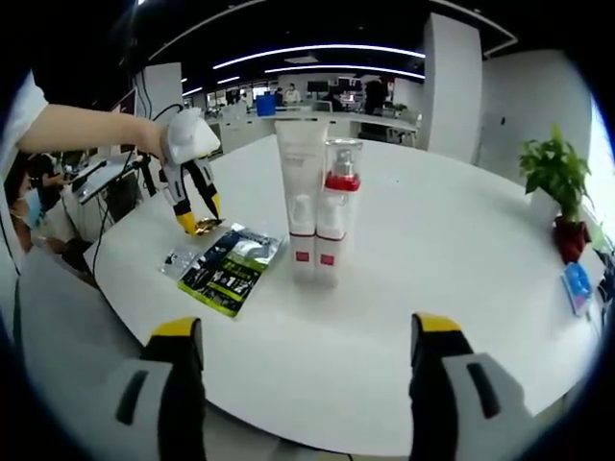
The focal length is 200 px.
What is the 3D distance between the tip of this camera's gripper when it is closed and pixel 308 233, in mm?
94

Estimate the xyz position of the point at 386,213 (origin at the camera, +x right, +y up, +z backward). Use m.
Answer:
(0.163, 0.033, -0.383)

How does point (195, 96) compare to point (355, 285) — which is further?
point (195, 96)

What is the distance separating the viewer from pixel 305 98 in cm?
442.5

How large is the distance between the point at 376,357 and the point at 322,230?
0.477 ft

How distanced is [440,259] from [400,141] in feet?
10.126

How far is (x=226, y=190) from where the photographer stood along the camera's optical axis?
49.1 centimetres

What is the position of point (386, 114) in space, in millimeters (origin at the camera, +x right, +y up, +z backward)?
(1410, 2006, -2901)

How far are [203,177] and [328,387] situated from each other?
1.163 feet

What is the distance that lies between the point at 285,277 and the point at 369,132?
318.9 cm

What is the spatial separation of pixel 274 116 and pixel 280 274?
2.660 m

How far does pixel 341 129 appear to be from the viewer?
211.6 cm

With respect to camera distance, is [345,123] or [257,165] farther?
[345,123]

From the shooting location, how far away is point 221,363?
0.532ft

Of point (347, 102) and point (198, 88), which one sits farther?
point (198, 88)

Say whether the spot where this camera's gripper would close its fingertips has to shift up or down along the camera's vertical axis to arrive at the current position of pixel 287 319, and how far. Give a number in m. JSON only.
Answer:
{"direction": "down", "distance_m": 0.045}

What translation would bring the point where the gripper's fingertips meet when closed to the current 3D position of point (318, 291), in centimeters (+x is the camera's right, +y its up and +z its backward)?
(0.5, -2.1, -11.5)

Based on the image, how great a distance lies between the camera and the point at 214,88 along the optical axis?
430.9cm

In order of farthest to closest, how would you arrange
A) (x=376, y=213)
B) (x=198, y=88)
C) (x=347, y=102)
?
(x=198, y=88)
(x=347, y=102)
(x=376, y=213)

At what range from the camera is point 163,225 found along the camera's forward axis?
37.3 centimetres

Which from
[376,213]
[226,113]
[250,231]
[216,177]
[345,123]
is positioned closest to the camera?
[250,231]

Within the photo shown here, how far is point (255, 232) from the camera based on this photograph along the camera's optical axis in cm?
34.2

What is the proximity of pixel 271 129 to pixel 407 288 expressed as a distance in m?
2.901

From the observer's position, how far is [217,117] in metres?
2.906

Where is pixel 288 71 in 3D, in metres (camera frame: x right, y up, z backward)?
(-0.459, 4.293, -4.222)

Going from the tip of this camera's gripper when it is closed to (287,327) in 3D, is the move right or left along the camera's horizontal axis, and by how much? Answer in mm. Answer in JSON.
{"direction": "left", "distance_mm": 31}

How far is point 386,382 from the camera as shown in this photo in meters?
0.142
